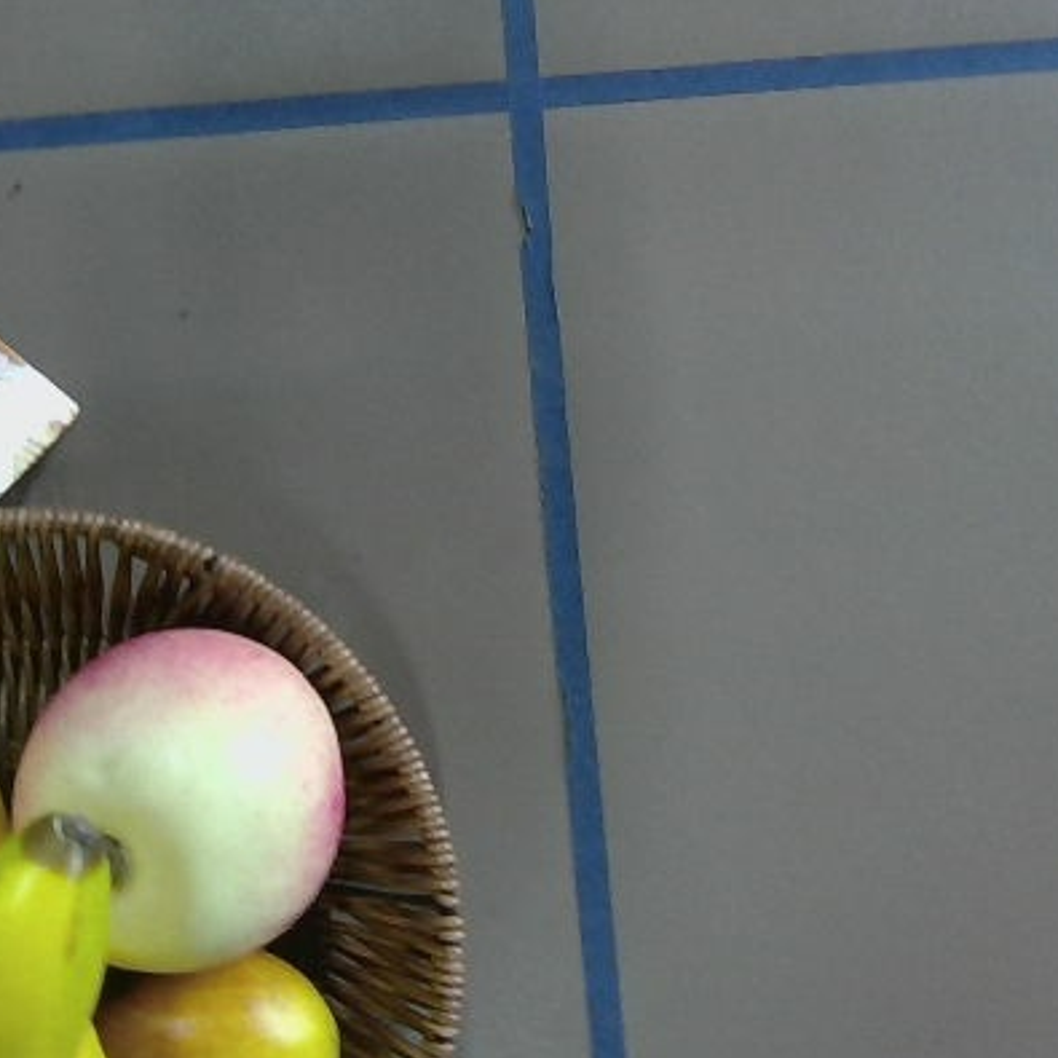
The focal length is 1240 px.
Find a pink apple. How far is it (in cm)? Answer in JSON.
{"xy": [191, 740], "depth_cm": 29.2}
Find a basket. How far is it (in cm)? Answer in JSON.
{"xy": [12, 593], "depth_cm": 35.4}
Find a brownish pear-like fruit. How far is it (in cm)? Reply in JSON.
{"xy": [220, 1053], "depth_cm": 30.7}
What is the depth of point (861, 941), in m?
0.36
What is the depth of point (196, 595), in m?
0.34
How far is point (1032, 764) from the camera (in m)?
0.36
